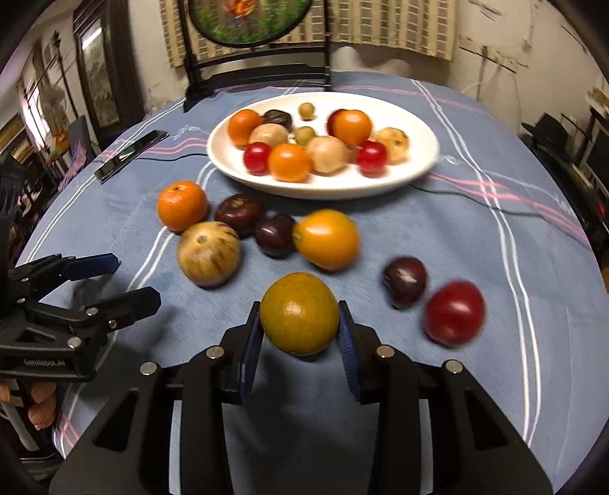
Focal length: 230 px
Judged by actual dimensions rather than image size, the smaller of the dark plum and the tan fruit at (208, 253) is the dark plum.
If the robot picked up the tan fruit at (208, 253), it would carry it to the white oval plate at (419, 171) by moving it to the right in the frame.
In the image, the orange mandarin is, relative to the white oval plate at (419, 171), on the left.
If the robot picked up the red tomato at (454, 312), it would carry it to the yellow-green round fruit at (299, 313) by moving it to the left in the frame.
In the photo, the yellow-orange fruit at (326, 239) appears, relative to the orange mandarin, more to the right.
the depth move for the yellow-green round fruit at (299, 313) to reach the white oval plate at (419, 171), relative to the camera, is farther
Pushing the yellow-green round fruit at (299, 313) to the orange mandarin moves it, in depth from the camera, farther
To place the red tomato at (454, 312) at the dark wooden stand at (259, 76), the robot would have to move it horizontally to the left in the image.
